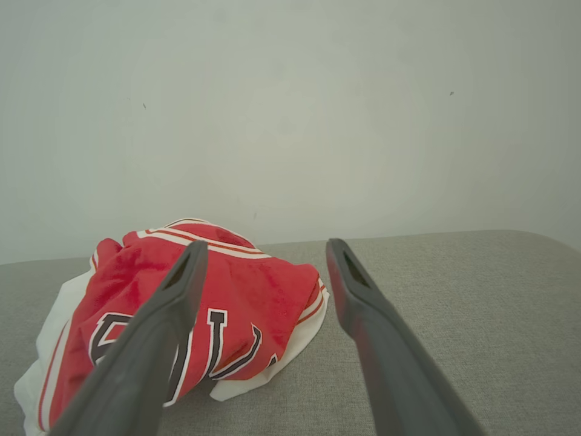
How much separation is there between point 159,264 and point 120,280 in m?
0.033

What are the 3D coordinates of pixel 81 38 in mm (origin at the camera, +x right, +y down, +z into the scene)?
(-392, -338, 549)

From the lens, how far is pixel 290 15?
20.53 inches

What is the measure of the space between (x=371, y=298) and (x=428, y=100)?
1.846ft

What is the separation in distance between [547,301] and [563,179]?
40.6cm

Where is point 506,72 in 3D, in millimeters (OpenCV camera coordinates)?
(366, -246, 524)

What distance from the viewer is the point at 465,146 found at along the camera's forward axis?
563 mm

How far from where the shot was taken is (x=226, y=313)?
19.6 cm

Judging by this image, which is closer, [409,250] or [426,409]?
[426,409]

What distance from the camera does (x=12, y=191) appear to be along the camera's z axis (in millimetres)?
655

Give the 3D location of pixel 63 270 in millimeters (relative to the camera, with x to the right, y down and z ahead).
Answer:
(-372, 85, 457)

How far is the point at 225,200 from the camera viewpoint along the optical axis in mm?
628

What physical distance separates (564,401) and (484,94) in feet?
1.655

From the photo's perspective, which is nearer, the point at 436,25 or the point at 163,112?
the point at 436,25

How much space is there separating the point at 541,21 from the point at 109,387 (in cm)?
72.1

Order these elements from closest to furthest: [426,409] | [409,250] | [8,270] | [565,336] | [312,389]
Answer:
[426,409], [312,389], [565,336], [409,250], [8,270]

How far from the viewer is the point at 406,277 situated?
0.351 meters

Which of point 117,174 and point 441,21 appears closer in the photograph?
point 441,21

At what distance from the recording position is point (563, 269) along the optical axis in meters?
0.347

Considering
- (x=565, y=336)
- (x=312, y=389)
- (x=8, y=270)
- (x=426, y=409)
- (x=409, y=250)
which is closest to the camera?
(x=426, y=409)

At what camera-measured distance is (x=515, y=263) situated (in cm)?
36.4

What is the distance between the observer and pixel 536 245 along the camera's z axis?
16.29 inches

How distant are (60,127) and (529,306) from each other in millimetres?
827
